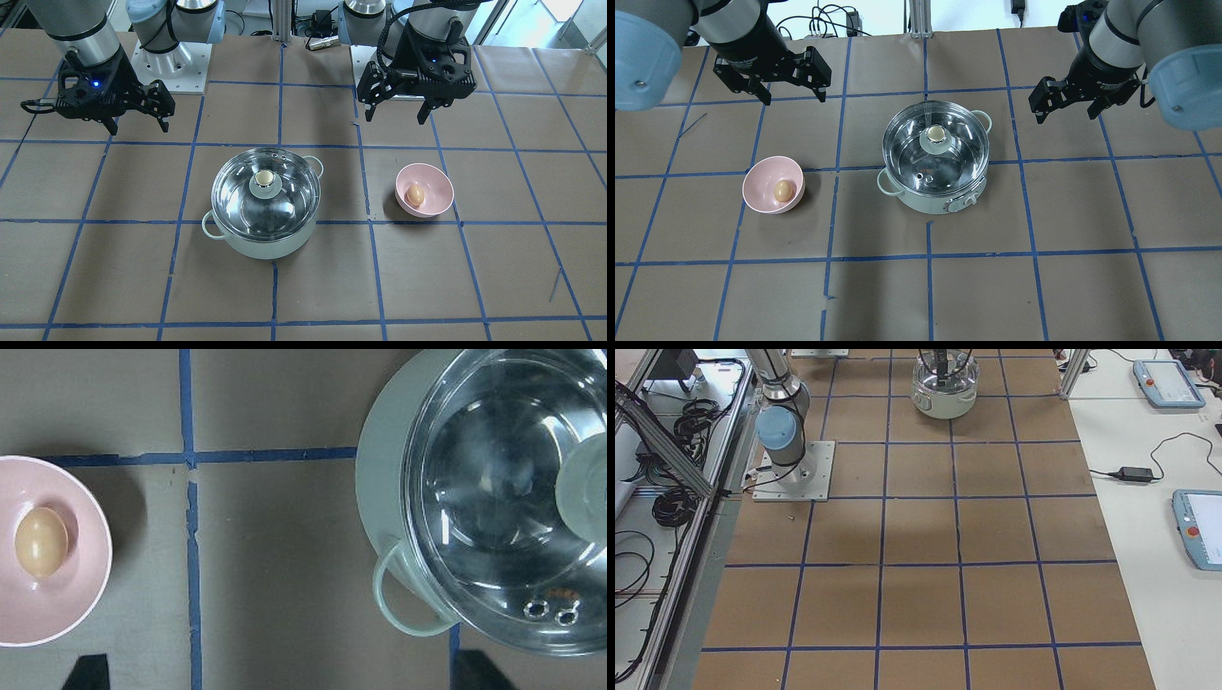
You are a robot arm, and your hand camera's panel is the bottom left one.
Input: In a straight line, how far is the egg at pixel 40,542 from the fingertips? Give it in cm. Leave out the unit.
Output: 34.8
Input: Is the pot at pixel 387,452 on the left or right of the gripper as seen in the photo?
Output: right
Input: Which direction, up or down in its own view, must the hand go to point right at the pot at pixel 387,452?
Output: up
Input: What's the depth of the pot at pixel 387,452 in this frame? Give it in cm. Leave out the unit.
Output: 40.9
